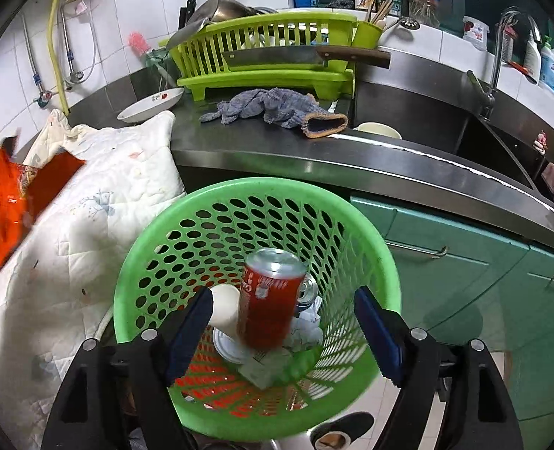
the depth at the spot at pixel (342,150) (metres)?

That's 0.252 metres.

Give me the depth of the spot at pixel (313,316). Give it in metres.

I'd say 0.318 metres.

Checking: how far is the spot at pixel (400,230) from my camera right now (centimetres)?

Roughly 26.9 centimetres from the viewpoint.

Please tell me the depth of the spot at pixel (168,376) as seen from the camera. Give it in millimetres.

Somewhere near 58 millimetres.

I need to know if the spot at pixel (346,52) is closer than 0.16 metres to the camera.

No

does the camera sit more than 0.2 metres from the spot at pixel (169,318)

No

